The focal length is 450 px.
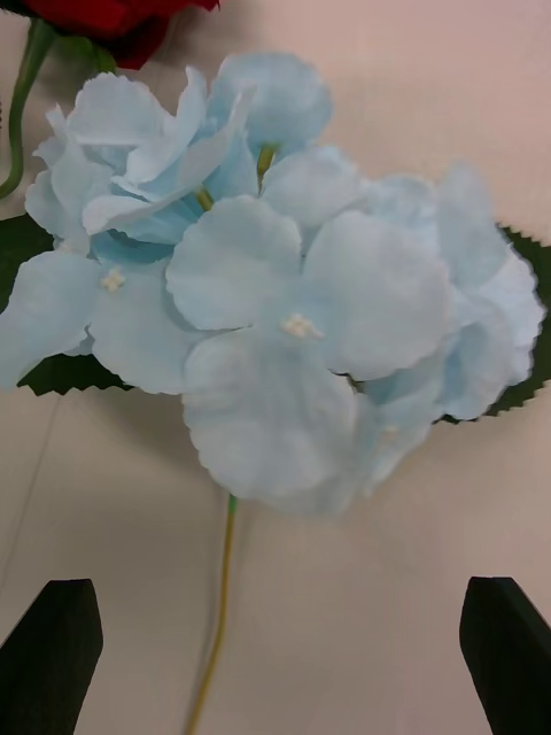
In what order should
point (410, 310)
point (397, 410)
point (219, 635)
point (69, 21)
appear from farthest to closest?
point (219, 635) > point (69, 21) > point (397, 410) > point (410, 310)

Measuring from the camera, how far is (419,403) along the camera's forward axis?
118mm

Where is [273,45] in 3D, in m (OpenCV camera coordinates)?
(0.002, -0.129, 0.178)

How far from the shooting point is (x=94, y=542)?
0.209 metres

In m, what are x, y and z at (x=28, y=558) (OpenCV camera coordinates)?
(-0.116, 0.091, 0.215)

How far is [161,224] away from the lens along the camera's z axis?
0.105 meters

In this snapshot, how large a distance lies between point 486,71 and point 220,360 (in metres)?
0.159

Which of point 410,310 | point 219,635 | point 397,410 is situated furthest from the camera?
point 219,635

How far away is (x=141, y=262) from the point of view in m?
0.108

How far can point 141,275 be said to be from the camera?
10.5cm

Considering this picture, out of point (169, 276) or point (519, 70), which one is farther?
point (519, 70)

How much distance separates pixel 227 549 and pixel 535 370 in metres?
0.142

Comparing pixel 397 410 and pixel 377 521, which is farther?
pixel 377 521

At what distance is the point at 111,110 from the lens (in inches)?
4.75

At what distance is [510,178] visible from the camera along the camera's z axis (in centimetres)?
16.9

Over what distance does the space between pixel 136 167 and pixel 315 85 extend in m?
0.048

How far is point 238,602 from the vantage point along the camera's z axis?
0.201 meters

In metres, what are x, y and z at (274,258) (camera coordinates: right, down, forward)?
(0.001, -0.024, 0.097)

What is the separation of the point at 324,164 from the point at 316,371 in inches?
1.72

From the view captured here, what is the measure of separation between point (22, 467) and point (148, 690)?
0.121 metres

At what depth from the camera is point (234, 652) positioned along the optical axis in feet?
0.667
